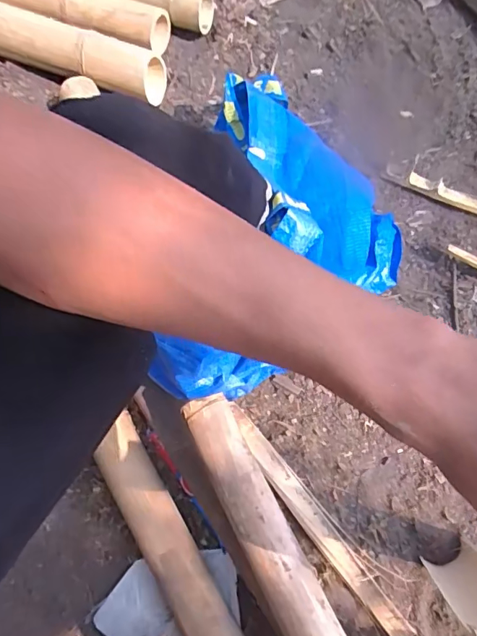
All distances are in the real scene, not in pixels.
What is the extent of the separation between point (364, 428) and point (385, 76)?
26.65 inches

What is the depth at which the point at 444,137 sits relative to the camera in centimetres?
82.3

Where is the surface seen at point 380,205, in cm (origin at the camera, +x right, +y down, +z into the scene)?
(25.5, -19.1, 79.3)

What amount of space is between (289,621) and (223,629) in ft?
0.38

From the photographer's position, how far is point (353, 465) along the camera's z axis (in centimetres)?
65.3

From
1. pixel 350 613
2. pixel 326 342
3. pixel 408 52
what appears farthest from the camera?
pixel 408 52

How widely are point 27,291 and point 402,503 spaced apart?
605mm

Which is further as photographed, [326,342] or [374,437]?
[374,437]

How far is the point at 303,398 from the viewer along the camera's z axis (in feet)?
2.23

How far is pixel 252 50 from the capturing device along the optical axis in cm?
89.6

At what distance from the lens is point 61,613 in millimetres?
624

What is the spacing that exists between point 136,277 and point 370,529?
578 mm

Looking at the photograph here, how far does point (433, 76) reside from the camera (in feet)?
2.84

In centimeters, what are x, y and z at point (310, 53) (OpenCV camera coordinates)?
(14.6, -49.8, 90.8)

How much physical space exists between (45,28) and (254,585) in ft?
3.15

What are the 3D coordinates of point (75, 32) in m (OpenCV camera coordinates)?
(-0.266, -0.477, 0.867)

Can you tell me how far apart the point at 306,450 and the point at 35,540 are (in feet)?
1.31

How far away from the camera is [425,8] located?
0.91 metres

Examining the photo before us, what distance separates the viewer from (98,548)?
2.102ft

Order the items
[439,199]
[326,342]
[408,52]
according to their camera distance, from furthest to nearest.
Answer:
1. [408,52]
2. [439,199]
3. [326,342]

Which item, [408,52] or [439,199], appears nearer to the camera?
[439,199]

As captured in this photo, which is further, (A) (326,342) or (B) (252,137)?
(B) (252,137)

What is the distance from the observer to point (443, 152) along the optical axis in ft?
2.67
